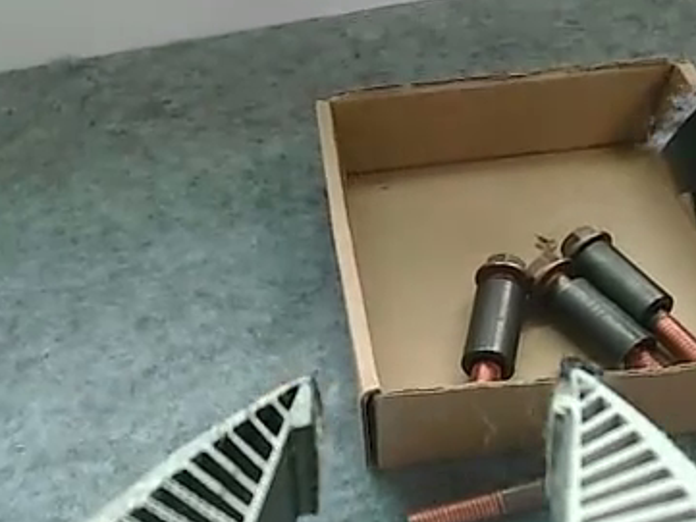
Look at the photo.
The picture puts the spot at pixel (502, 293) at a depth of twelve inches.
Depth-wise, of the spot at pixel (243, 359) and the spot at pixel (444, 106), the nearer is the spot at pixel (243, 359).
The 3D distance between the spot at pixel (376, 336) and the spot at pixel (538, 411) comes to three inches.
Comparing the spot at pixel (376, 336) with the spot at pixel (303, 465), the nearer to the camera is the spot at pixel (303, 465).
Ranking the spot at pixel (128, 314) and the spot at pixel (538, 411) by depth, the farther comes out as the spot at pixel (128, 314).
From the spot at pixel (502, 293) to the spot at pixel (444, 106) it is four inches.
